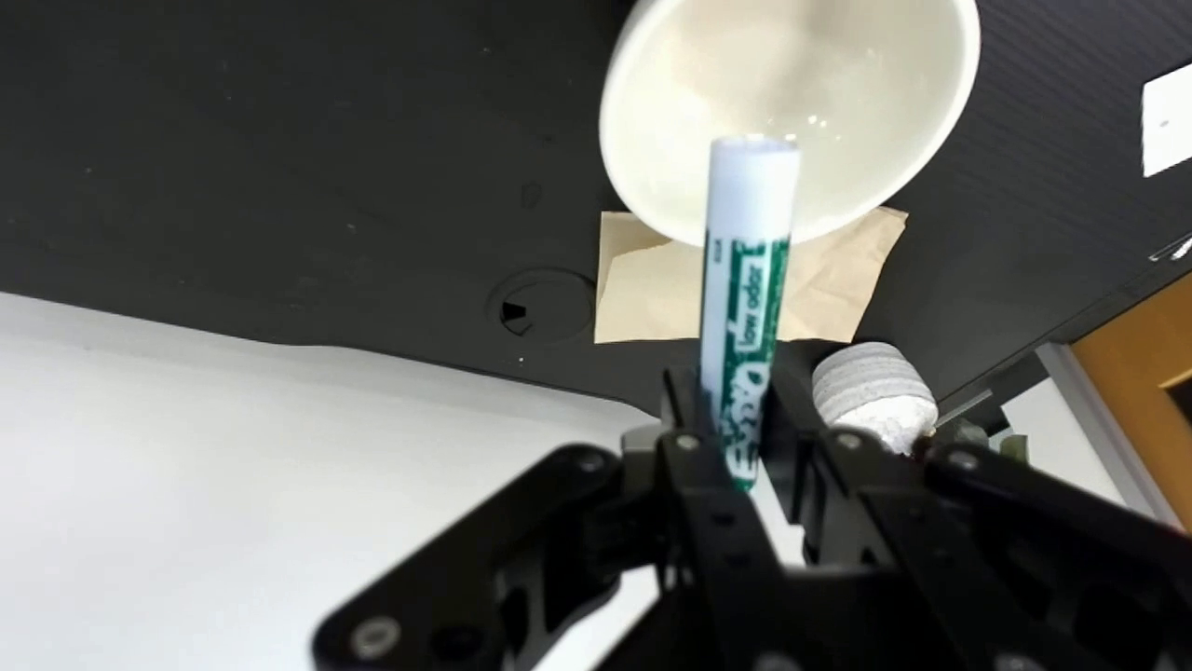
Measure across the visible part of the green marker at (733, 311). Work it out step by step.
Physical size ≈ 1.6 cm
Edge pixels: (701, 308), (779, 317)
Apparent size = sqrt((779 - 701)^2 + (317 - 308)^2) = 79 px
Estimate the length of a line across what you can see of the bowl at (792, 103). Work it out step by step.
Physical size ≈ 13.3 cm
Edge pixels: (599, 123), (955, 123)
Apparent size = 955 - 599 = 356 px
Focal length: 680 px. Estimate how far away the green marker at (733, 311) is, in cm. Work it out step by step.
Distance = focal length * physical size / apparent size = 680 * 1.6 / 79 = 13.8 cm
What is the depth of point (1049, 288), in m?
0.460
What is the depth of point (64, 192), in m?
0.312
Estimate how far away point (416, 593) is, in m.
0.089
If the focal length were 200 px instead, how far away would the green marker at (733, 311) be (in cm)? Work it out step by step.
Distance = focal length * physical size / apparent size = 200 * 1.6 / 79 = 4.1 cm
